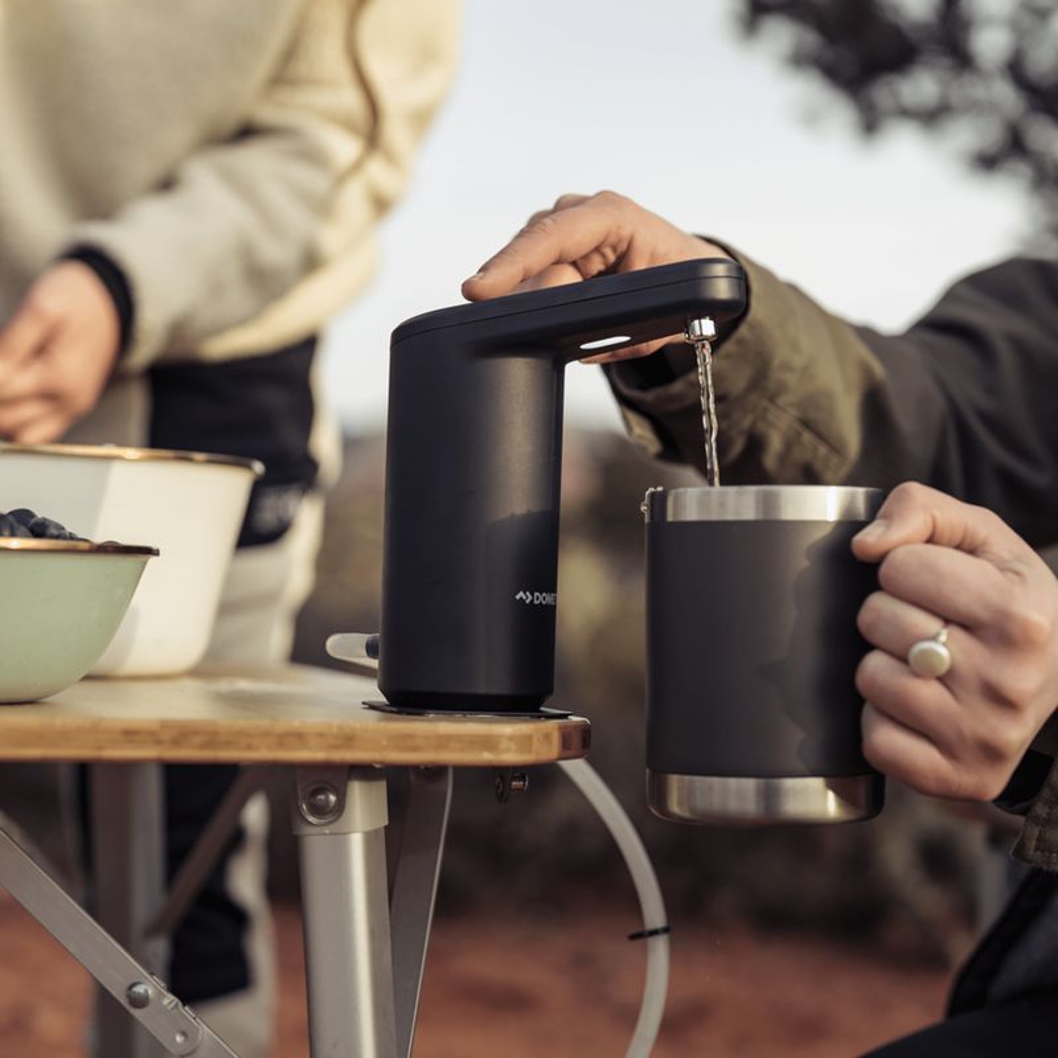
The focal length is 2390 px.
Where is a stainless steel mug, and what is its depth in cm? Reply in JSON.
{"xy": [755, 655], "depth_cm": 89.0}
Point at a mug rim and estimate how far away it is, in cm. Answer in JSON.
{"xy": [763, 504], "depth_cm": 89.5}
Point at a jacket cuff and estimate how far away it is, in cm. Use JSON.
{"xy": [111, 287], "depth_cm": 157.5}
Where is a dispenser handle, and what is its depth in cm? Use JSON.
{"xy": [594, 311], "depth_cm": 94.2}
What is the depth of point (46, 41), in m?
1.734
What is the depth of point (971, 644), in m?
0.871
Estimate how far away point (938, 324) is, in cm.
145.0
